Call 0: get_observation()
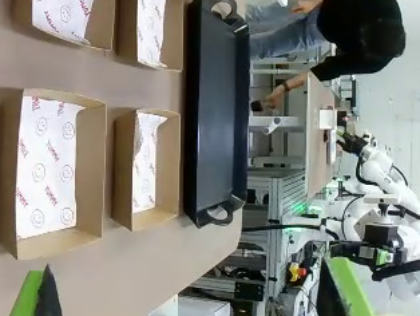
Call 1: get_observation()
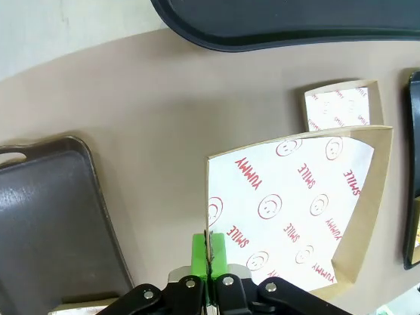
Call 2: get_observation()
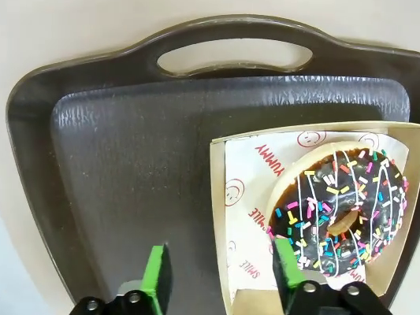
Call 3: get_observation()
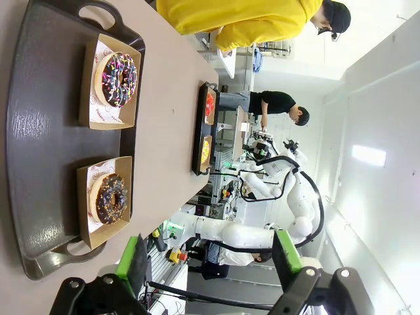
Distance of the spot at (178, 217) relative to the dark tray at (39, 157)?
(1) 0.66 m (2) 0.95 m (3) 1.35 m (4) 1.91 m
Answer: (2) 0.95 m
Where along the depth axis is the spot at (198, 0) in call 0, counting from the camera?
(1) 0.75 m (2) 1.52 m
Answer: (1) 0.75 m
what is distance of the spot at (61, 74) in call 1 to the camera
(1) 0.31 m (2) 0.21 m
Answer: (1) 0.31 m
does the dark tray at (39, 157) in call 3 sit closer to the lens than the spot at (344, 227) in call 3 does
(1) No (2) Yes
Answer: (2) Yes
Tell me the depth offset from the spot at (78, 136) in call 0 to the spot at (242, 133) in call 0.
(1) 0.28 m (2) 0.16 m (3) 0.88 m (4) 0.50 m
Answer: (4) 0.50 m
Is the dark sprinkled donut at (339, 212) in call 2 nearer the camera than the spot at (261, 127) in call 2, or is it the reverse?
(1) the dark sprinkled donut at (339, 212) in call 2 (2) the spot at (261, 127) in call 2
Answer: (1) the dark sprinkled donut at (339, 212) in call 2
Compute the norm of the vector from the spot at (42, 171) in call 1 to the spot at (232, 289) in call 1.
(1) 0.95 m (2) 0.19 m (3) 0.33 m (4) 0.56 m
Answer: (3) 0.33 m
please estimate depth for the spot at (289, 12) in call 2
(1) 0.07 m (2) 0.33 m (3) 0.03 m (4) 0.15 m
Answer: (4) 0.15 m
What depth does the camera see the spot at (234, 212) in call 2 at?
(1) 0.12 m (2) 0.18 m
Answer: (2) 0.18 m
